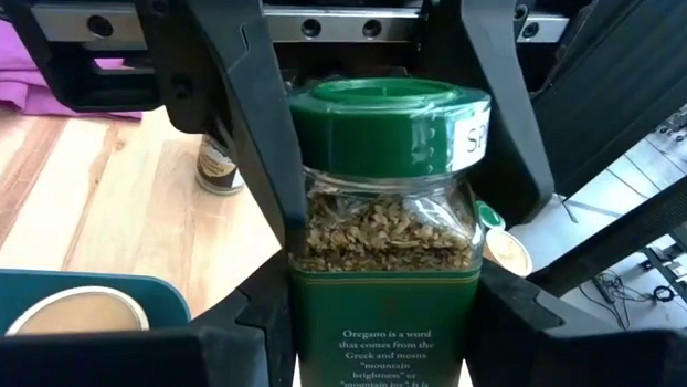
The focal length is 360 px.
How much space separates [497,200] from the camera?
80 millimetres

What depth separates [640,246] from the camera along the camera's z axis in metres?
1.397

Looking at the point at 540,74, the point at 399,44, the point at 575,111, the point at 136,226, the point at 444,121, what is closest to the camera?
the point at 444,121

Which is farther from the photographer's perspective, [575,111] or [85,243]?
[575,111]

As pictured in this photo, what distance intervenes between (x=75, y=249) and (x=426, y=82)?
338 mm

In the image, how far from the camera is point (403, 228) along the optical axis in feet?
0.229

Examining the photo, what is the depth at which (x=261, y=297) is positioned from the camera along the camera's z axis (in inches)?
2.78

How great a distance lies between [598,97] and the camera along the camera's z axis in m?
1.366

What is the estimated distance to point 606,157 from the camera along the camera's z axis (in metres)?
1.702

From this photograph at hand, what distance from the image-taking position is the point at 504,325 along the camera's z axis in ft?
0.229

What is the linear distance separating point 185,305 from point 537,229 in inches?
99.64

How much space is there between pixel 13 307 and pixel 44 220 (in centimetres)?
11.2

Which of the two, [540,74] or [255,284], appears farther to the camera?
[540,74]

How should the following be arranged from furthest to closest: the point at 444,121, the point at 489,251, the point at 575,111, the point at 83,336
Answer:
the point at 575,111 → the point at 489,251 → the point at 444,121 → the point at 83,336

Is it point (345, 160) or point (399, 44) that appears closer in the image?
point (345, 160)

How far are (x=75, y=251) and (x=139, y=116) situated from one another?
190 millimetres

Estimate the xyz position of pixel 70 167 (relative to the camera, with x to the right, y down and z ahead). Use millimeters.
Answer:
(-270, -26, 349)

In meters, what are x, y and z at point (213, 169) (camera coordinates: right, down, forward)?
(-0.138, -0.025, 0.380)

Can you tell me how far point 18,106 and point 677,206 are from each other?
1.783 metres

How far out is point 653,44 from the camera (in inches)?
46.54

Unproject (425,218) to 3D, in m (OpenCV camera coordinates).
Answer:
(0.016, 0.005, 0.070)

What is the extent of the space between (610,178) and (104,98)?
14.604 ft

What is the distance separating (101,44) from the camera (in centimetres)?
10.7
